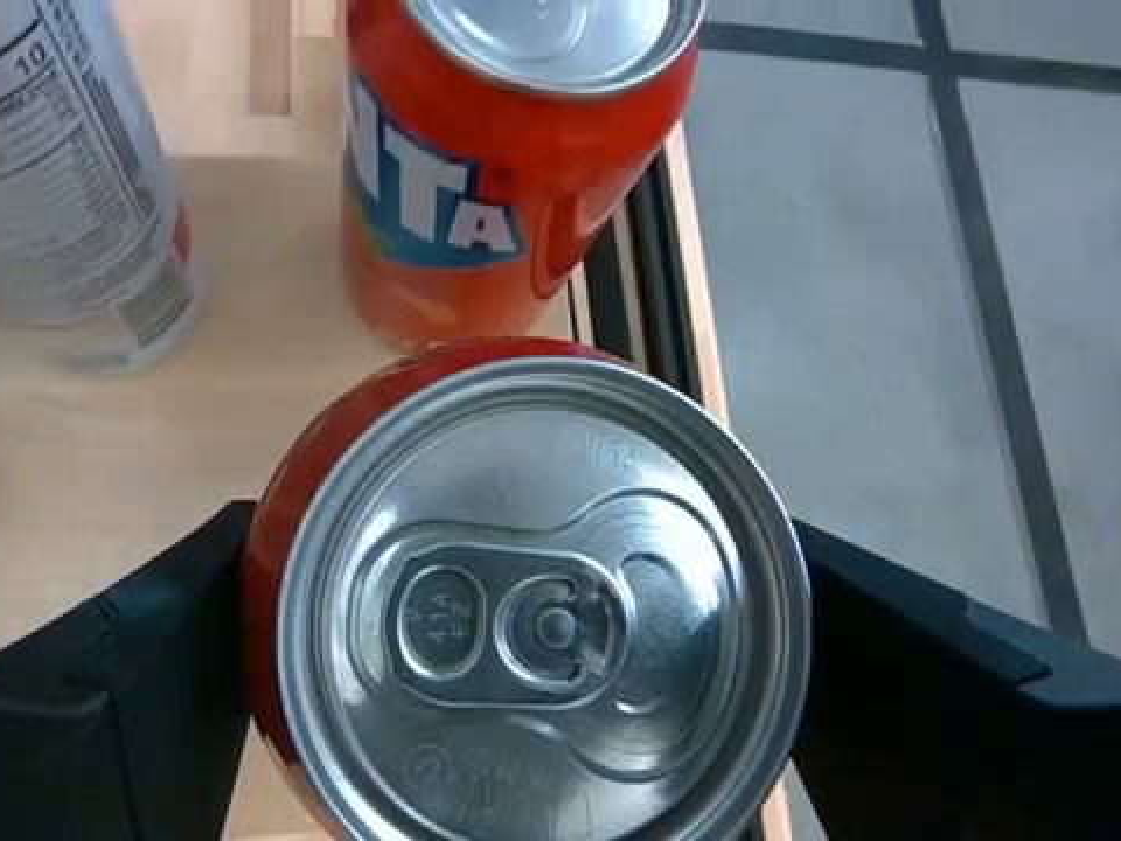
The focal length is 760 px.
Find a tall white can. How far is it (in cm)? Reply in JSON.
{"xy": [12, 164], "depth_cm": 12.0}
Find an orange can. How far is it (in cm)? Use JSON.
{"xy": [500, 164], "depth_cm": 12.9}
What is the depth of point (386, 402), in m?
0.080
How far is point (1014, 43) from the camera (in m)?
1.666
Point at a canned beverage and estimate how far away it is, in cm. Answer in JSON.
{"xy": [526, 631], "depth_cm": 7.8}
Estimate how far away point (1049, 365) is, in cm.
145.8
